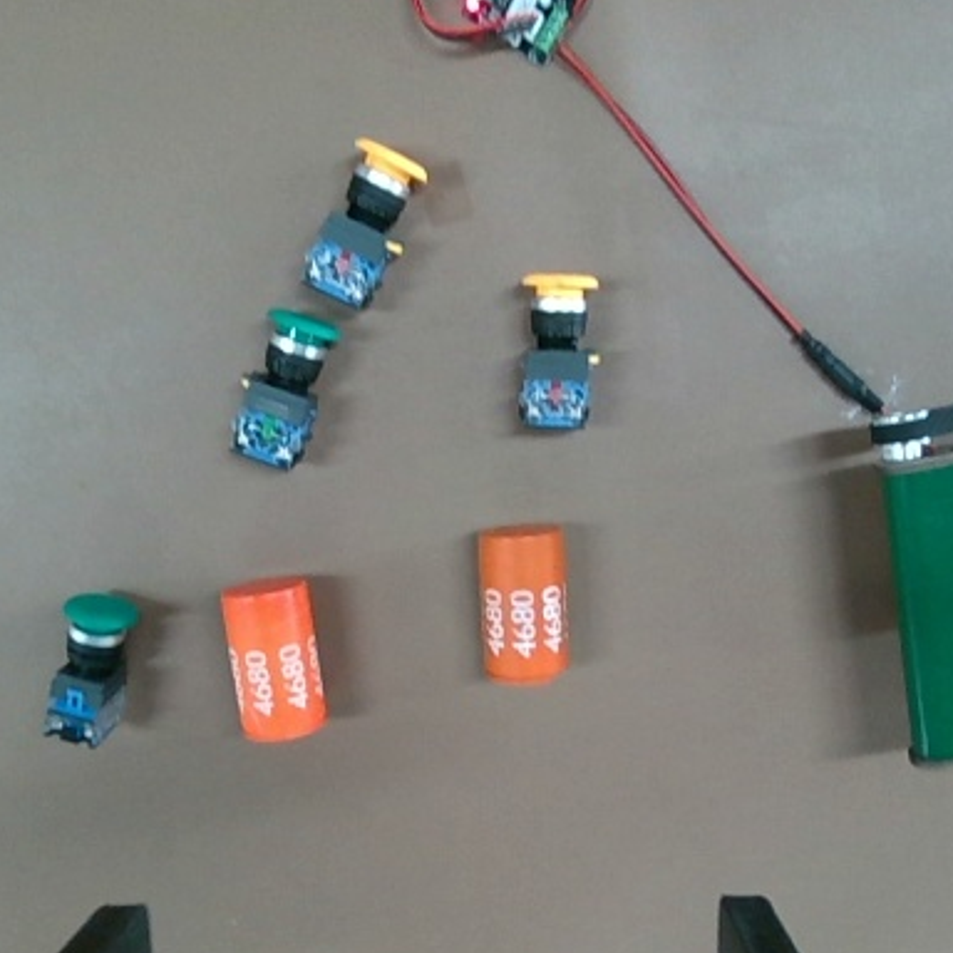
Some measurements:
Does the orange cylinder near (271,634) measure wider than 2 centimeters across? Write 1 for yes and 0 for no.
1
length the orange cylinder near (271,634) please
[cm] Digits only.
8.4
What depth would a depth sensor at the camera report for the orange cylinder near (271,634), in cm? Digits only.
50.3
